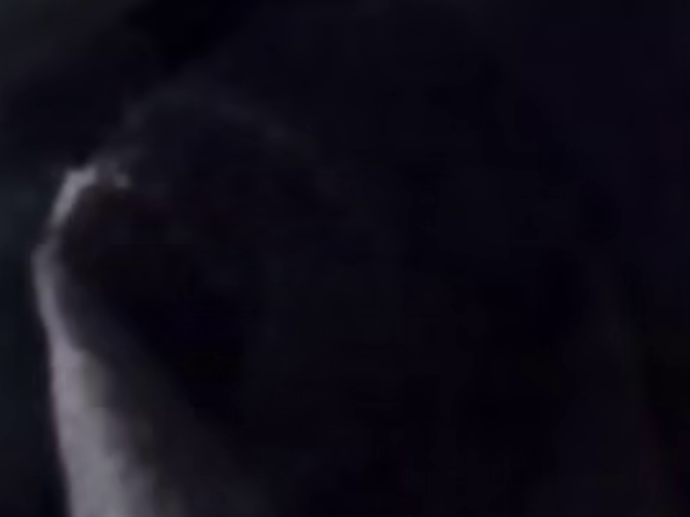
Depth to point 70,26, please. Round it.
Approximately 2 inches.
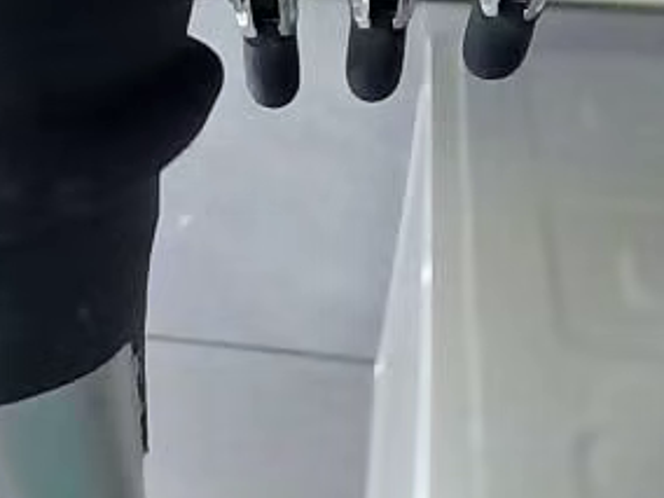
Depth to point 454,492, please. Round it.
Approximately 17 inches.
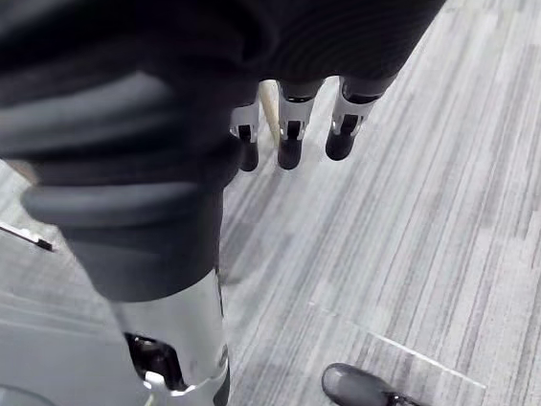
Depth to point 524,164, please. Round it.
Approximately 26 inches.
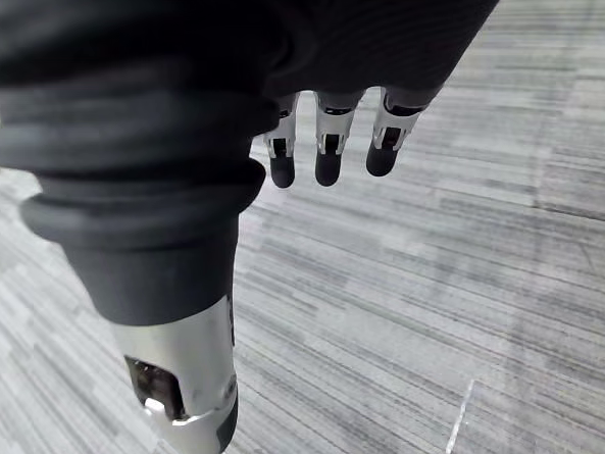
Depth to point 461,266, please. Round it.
Approximately 22 inches.
